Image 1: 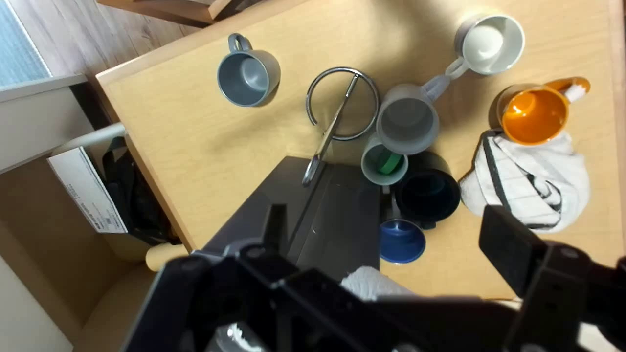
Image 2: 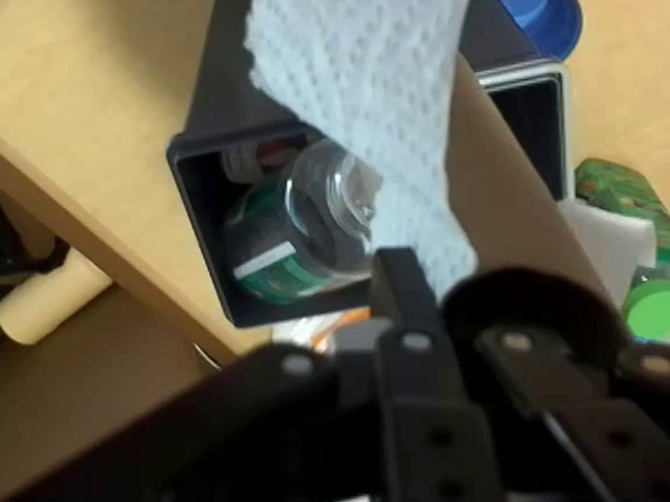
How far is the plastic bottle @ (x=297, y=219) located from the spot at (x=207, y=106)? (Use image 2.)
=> 4.2 inches
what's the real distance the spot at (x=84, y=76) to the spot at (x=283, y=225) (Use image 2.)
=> 18.2 inches
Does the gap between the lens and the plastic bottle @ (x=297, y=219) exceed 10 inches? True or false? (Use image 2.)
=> true
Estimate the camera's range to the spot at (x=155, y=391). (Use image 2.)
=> 46.1 inches
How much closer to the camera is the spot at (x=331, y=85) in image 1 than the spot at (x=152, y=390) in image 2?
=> 20.8 inches
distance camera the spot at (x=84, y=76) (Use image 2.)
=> 32.5 inches
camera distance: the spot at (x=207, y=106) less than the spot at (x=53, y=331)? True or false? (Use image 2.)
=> true
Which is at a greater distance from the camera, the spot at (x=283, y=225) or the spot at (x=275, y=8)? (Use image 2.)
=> the spot at (x=283, y=225)
